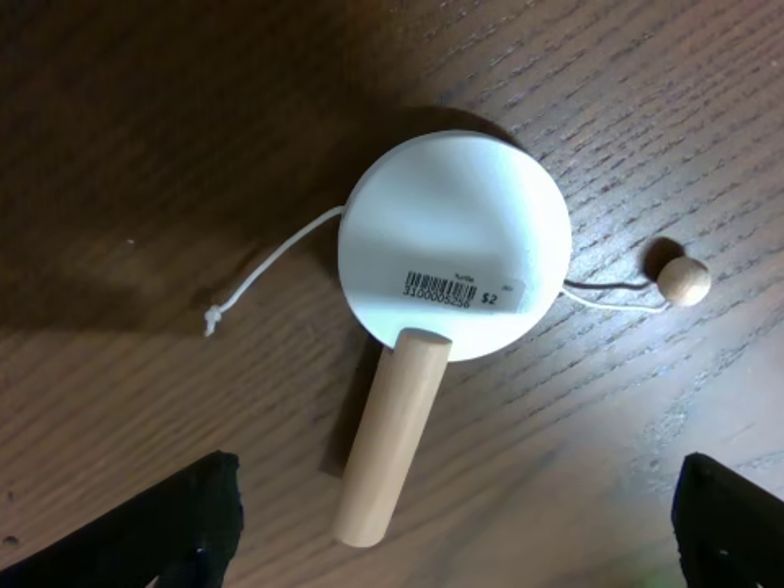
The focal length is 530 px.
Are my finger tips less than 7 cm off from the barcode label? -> yes
